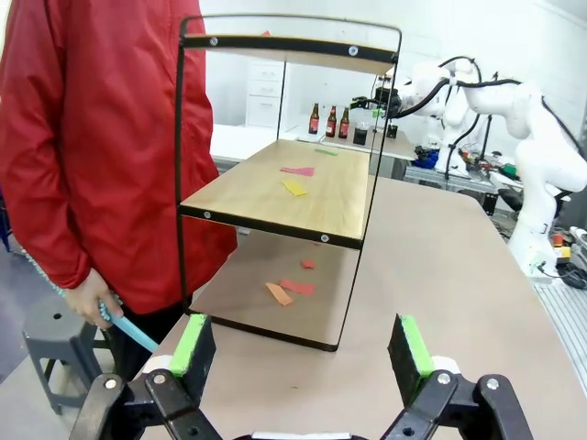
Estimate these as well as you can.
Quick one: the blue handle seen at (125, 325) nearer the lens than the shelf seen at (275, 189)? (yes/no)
No.
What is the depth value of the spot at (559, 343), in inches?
16.2 in.
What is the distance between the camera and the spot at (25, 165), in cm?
34.9 cm.
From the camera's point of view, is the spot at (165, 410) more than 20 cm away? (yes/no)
No.
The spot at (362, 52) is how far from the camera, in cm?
24.9 cm.
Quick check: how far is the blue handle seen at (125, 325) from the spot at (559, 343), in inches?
30.3 in.
